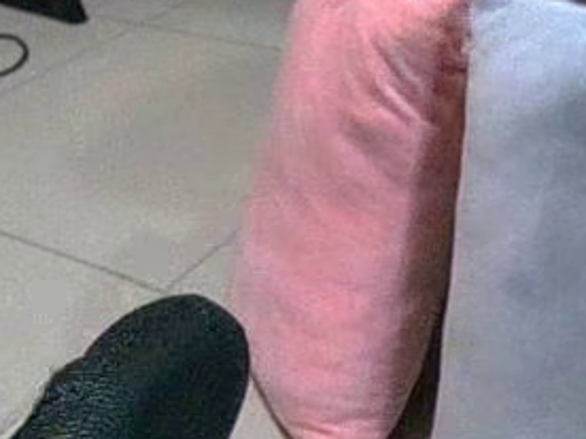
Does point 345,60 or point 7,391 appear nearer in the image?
point 345,60

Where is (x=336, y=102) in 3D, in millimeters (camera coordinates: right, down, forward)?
(32, -79, 600)

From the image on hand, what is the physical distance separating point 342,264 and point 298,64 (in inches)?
5.92

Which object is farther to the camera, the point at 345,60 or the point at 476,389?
the point at 345,60

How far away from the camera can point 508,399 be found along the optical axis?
0.451m

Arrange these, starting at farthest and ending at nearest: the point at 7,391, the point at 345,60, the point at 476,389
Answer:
1. the point at 7,391
2. the point at 345,60
3. the point at 476,389

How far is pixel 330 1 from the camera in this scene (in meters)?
0.626

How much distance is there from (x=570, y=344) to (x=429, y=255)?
0.212 m

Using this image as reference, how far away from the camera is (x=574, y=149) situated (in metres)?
0.406

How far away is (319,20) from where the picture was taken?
63.2cm

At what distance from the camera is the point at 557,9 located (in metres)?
0.444

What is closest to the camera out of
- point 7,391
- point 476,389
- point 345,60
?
point 476,389

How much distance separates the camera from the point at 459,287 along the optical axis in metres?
0.484

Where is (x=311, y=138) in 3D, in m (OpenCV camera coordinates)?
(0.015, -0.057, 0.630)

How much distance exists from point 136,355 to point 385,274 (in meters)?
0.541

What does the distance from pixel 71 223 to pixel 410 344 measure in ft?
1.822

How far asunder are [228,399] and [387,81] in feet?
1.576

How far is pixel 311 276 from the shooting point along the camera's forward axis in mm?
654

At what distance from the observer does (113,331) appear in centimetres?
9.4

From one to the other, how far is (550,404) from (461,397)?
6.9 cm

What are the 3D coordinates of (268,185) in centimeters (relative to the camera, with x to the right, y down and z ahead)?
(-1.7, -2.6, 70.3)

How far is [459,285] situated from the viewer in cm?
48.4
